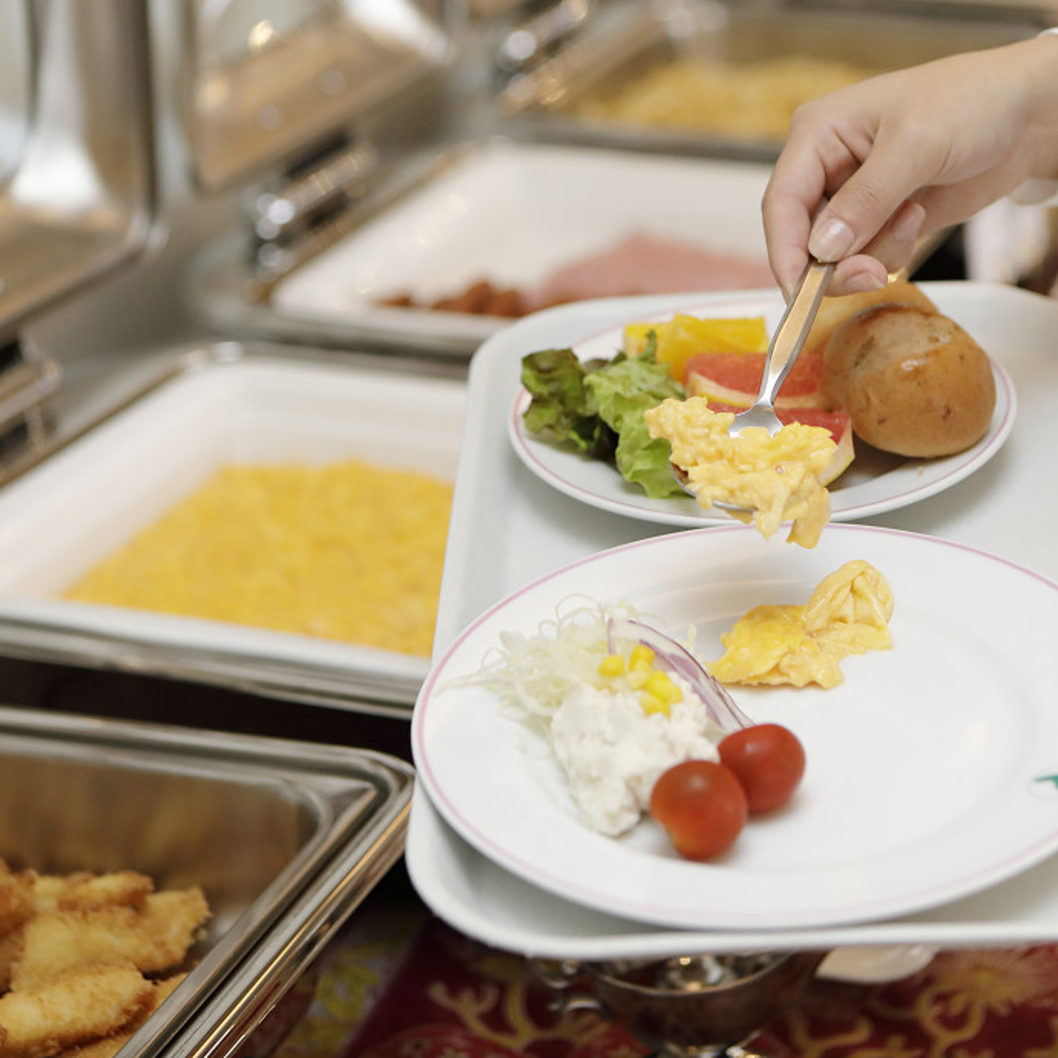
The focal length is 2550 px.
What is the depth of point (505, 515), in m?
0.98
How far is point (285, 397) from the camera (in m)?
1.42
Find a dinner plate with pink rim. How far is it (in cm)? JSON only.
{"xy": [874, 741], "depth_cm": 85.5}
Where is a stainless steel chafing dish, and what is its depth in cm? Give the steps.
Position in the image: (726, 46)
Edges: (497, 95), (1035, 25)
Size in the image = sqrt((1035 - 497)^2 + (95 - 25)^2) = 543 px
True size ≈ 43.7 cm
Distance from the camera = focal length * true size / size in the image = 2550 * 43.7 / 543 = 205.2 cm
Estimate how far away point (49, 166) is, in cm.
133.7
